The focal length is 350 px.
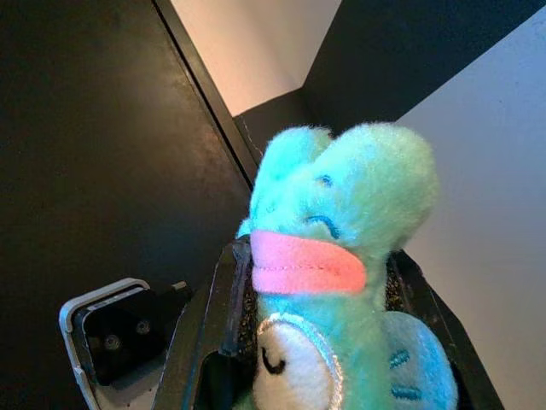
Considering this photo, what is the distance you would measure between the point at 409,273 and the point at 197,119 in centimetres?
67.6

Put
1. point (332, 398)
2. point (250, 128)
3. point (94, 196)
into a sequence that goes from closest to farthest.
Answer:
point (332, 398) < point (94, 196) < point (250, 128)

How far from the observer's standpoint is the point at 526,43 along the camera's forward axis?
1.055ft

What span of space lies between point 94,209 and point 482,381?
2.153 ft

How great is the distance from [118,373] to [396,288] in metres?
0.153

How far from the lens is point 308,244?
72 mm

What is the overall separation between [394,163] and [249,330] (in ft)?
0.149

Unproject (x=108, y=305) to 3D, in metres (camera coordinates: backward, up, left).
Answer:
(-0.172, -0.052, 0.082)

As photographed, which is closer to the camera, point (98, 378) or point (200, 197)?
point (98, 378)

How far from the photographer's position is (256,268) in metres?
0.078

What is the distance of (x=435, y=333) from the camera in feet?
0.229

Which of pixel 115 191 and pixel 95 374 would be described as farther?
pixel 115 191

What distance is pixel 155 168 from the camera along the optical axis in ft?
2.170

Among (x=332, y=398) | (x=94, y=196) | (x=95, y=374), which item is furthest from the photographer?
(x=94, y=196)

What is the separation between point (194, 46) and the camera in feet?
2.383

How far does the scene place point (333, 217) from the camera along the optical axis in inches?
2.84

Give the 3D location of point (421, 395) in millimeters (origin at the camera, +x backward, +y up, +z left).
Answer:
(-65, -37, -28)

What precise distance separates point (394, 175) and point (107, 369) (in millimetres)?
166

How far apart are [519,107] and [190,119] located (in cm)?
54.9

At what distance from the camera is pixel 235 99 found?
30.07 inches

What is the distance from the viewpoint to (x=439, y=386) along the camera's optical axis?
0.063 meters

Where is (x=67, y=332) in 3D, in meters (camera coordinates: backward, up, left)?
(-0.170, -0.065, 0.102)

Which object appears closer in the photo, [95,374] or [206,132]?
[95,374]
